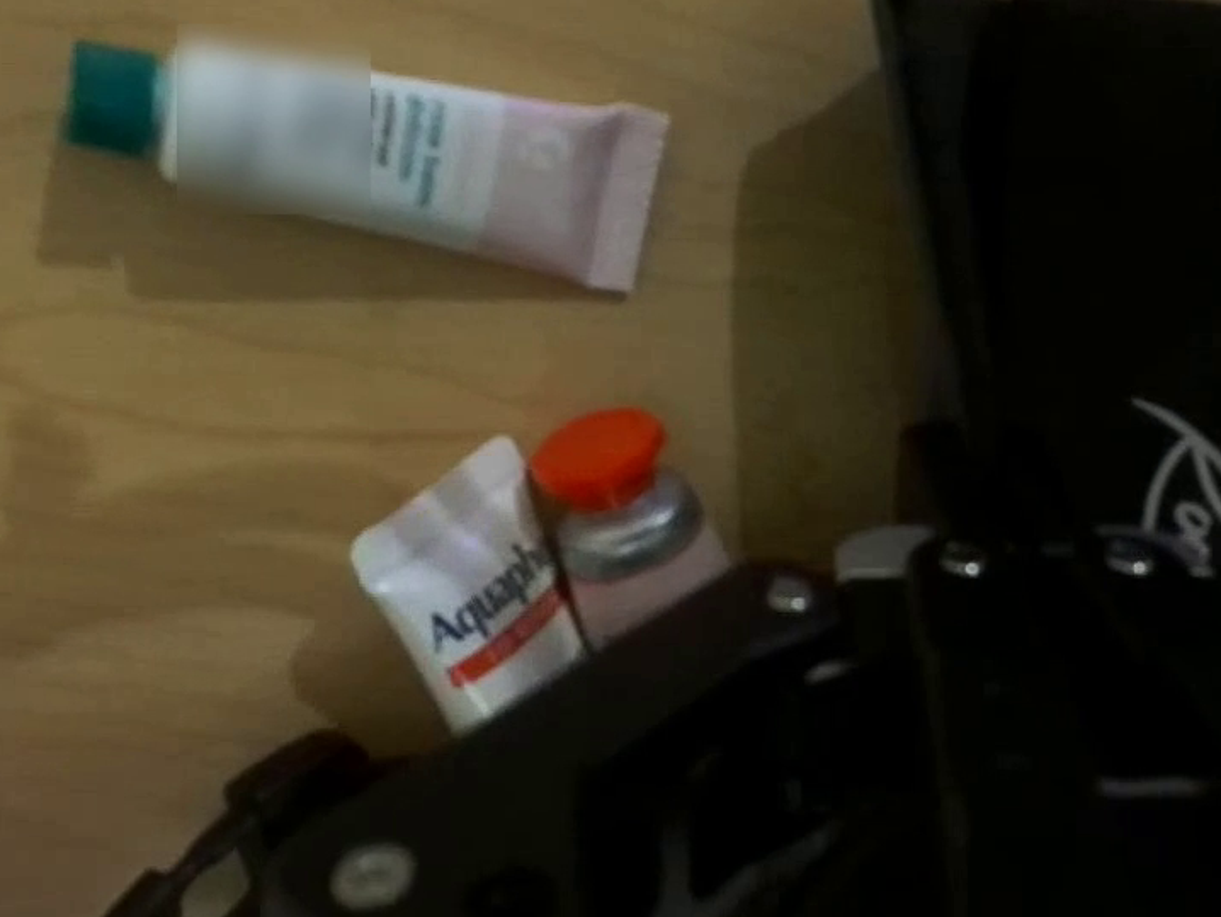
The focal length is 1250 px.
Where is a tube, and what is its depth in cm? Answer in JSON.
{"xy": [429, 160], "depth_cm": 14.6}
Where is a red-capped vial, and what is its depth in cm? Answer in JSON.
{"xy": [631, 524], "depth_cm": 16.2}
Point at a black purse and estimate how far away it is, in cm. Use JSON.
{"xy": [1209, 182], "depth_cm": 16.5}
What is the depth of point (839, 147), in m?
0.176
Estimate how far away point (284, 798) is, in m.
0.158
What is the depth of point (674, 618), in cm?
11.7
